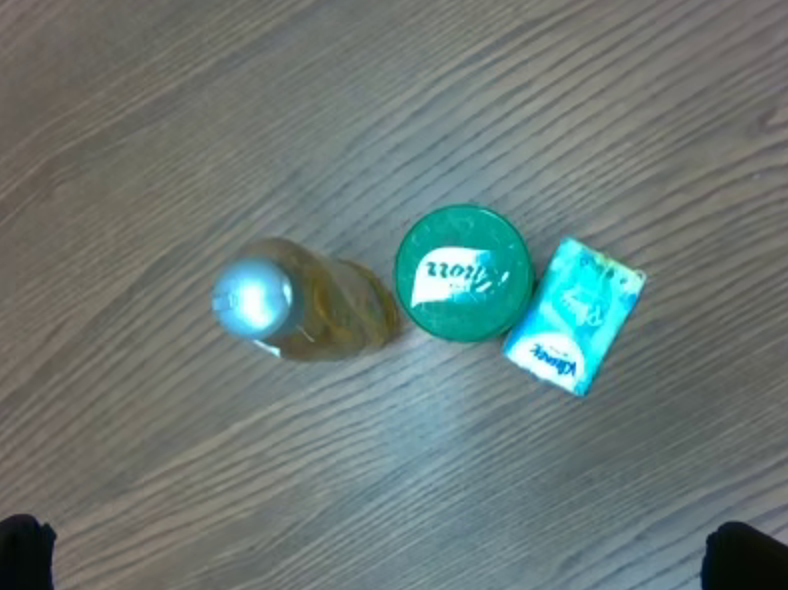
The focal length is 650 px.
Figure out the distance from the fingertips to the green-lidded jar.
approx. 0.212 m

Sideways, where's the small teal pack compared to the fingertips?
right by 0.089 m

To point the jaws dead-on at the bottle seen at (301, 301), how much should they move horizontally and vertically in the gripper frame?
left by 0.035 m; down by 0.024 m

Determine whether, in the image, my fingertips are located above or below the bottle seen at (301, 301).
below

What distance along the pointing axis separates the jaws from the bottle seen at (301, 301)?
approx. 0.149 m

